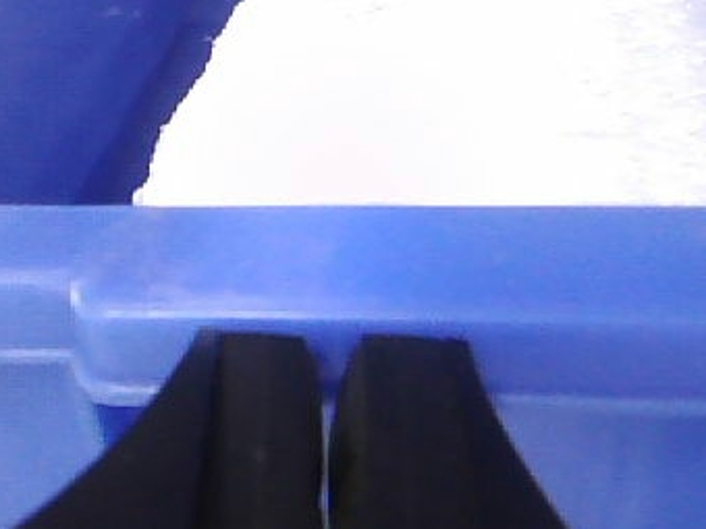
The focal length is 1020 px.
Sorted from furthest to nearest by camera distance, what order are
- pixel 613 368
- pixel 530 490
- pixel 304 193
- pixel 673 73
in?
pixel 673 73, pixel 304 193, pixel 613 368, pixel 530 490

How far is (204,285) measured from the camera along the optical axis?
13.0 centimetres

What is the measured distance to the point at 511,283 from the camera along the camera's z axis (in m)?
0.128

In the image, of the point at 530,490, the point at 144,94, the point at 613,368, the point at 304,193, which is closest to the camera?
the point at 530,490

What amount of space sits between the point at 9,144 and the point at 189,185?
7.8 cm

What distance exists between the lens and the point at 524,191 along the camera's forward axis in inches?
11.62

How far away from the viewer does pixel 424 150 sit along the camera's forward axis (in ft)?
0.998

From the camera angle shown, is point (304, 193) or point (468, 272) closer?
point (468, 272)

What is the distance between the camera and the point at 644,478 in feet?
0.504

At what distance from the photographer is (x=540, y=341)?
126 millimetres

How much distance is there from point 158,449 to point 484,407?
35mm

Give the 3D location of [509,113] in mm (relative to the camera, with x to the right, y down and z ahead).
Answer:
(48, -47, 314)

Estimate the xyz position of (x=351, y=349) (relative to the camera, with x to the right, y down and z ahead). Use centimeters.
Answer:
(0.0, 1.0, 12.6)

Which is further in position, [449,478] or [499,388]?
[499,388]

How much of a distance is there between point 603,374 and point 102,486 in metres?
0.066

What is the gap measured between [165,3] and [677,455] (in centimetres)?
40.6

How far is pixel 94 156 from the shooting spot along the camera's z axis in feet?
1.324

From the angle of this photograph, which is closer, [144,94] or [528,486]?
[528,486]

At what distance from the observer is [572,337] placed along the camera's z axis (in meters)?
0.125

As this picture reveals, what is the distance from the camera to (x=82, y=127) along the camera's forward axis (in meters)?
0.393

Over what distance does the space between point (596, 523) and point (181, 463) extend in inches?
3.50

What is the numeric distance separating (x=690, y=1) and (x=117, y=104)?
0.758ft

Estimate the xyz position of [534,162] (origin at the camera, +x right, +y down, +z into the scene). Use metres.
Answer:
(0.053, -0.030, 0.304)
